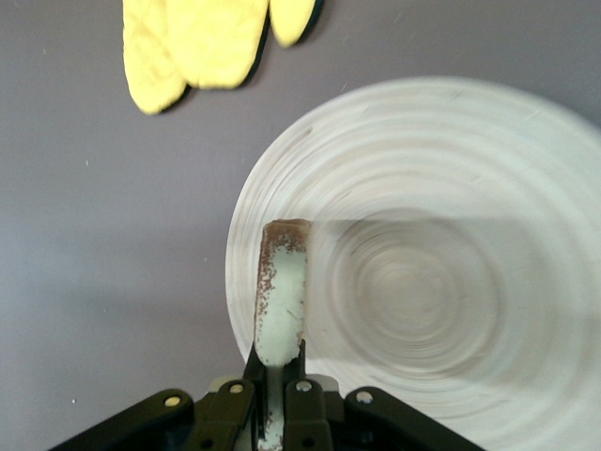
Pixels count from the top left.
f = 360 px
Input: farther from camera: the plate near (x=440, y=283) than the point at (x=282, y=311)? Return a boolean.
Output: True
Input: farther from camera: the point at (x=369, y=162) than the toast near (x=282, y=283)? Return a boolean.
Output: True
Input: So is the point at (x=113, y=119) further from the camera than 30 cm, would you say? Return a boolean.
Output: True
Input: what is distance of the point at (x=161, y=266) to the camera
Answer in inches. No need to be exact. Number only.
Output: 17
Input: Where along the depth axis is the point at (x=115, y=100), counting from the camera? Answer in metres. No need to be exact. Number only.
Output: 0.44
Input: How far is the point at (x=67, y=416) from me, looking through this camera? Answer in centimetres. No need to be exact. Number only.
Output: 59
